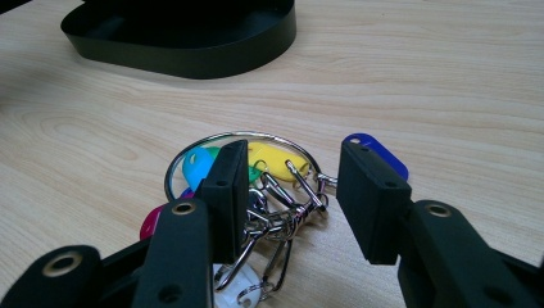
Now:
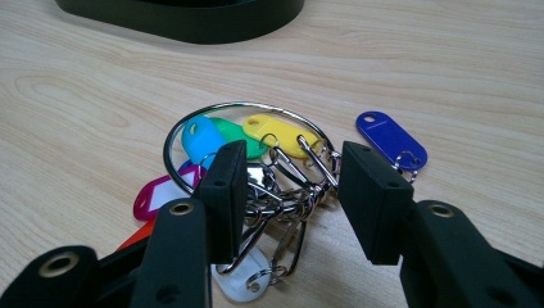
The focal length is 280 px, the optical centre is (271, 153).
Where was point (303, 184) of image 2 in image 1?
[290, 205]
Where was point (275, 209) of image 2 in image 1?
[262, 230]
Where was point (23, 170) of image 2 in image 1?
[46, 202]
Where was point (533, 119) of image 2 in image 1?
[512, 133]
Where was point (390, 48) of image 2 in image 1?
[376, 71]
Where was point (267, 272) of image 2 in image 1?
[256, 287]
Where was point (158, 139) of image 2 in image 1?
[163, 169]
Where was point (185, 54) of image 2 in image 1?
[188, 89]
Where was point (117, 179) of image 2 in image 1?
[126, 207]
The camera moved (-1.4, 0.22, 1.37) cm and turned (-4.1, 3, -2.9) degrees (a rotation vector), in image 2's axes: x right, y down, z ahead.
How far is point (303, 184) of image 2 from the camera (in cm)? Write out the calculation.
Same point in image 1: (290, 205)
Lens distortion: small
With the camera's turn undone = (290, 205) rotated by (4.1, -3, 2.9) degrees = (273, 185)
Shift in x = 273 - 303 = -30 px
Pixels from centre = 273 - 271 = 2 px
Depth = (focal length * move right - pixels from centre * move ahead) / shift = (280 * (-1.4) - 2 * 1.37) / (-30) = (-392 - 2.74) / (-30) = -394.74 / (-30) = 13.2 cm
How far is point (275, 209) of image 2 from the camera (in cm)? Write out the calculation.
Same point in image 1: (262, 230)
Lens distortion: small
With the camera's turn undone = (262, 230) rotated by (4.1, -3, 2.9) degrees = (244, 208)
Shift in x = 244 - 275 = -31 px
Pixels from centre = 244 - 271 = -27 px
Depth = (focal length * move right - pixels from centre * move ahead) / shift = (280 * (-1.4) - (-27) * 1.37) / (-31) = (-392 - (-36.99)) / (-31) = -355.01 / (-31) = 11.5 cm
